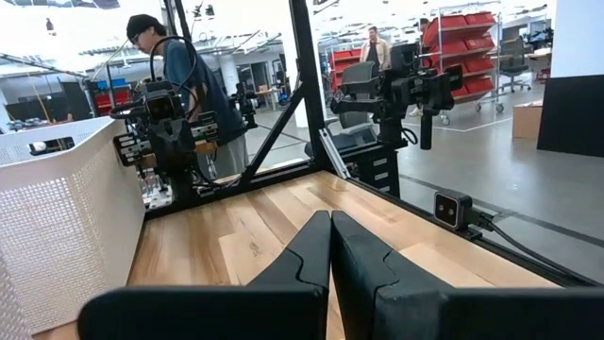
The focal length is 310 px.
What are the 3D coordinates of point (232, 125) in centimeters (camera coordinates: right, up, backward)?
(-42.4, 28.1, -181.1)

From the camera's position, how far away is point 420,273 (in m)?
0.06

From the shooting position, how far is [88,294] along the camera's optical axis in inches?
15.11

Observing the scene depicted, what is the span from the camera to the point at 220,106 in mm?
1705

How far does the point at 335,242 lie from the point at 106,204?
0.46 meters

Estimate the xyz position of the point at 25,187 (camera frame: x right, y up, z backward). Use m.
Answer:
(-0.297, -0.016, -0.322)

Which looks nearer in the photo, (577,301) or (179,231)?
(577,301)

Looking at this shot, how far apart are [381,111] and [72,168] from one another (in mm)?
734

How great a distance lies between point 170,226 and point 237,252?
232mm

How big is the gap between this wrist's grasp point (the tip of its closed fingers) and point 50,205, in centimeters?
36.9

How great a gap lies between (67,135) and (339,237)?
782mm

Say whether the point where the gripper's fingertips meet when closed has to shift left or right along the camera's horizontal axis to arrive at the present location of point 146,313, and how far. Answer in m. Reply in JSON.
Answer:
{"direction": "left", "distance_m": 0.028}

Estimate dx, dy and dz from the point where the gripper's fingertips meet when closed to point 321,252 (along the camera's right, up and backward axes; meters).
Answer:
(-0.006, 0.000, 0.037)

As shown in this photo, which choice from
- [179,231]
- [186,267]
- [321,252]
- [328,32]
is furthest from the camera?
[328,32]

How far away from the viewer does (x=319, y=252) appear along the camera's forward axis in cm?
7.2

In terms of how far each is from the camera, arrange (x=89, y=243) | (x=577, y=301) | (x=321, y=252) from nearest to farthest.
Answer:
(x=577, y=301), (x=321, y=252), (x=89, y=243)

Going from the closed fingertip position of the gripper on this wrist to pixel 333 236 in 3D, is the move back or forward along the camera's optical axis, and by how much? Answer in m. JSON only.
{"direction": "back", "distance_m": 0.024}

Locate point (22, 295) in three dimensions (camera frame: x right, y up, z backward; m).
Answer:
(-0.334, -0.145, -0.359)

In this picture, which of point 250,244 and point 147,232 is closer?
point 250,244

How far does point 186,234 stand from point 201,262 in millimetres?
127

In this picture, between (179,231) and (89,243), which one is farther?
(179,231)

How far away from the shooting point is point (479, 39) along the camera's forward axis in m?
4.43

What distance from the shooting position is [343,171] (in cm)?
77.7

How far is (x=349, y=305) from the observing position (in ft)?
0.26

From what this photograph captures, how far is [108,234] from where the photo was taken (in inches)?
16.71

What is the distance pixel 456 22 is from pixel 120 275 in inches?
198.35

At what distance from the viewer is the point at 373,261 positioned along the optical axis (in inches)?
2.69
